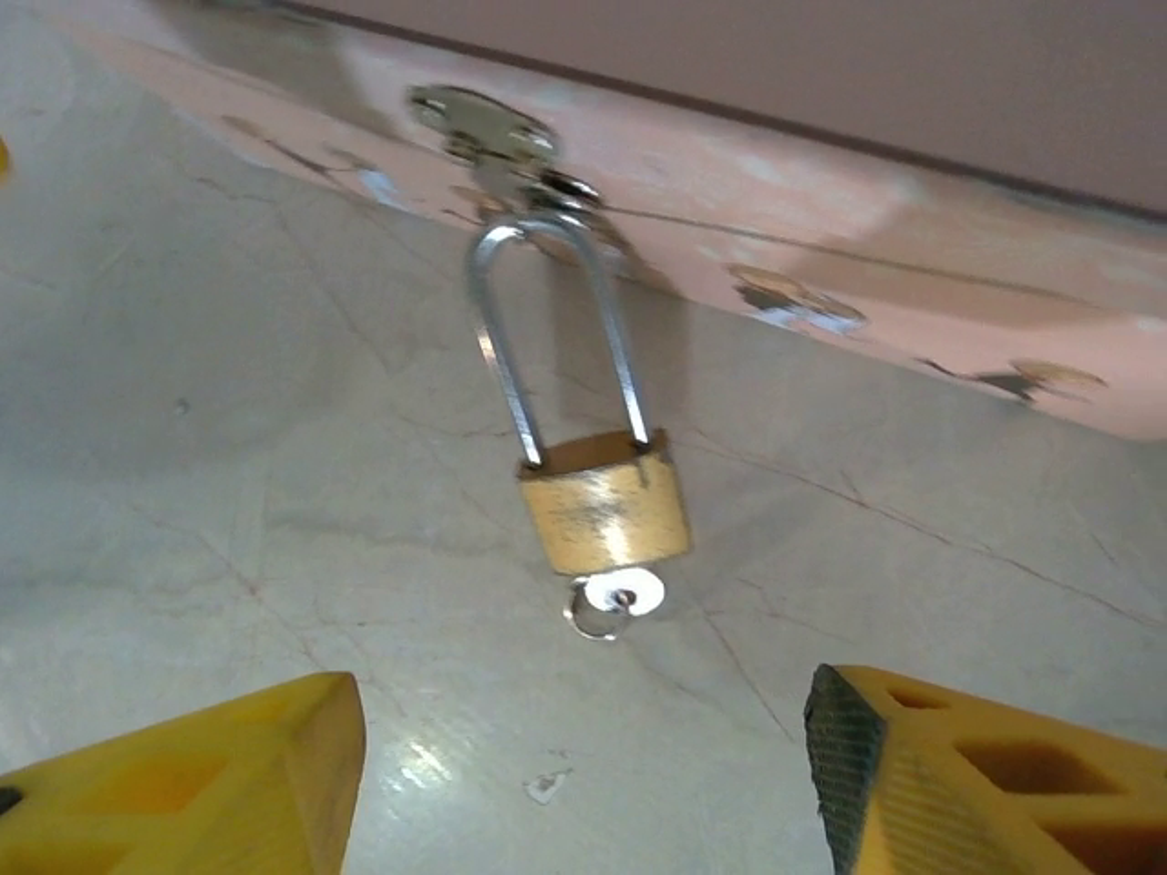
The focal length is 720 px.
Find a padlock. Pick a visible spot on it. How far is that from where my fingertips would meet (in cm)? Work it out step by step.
Where the fingertips would meet: pixel (586, 710), depth ≈ 9.3 cm
Padlock: pixel (602, 493), depth ≈ 13.5 cm
Ahead = object depth - fingertip depth = 13.5 - 9.3 = 4.2 cm
Right of the fingertips ≈ 0.4 cm
Down from the fingertips ≈ -2.5 cm
Straight-line distance = √(ahead² + right² + down²) = √(4.2² + 0.4² + (-2.5)²) = 4.9 cm
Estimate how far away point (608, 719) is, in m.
0.157
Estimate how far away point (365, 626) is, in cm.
17.4
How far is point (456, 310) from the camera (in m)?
0.176
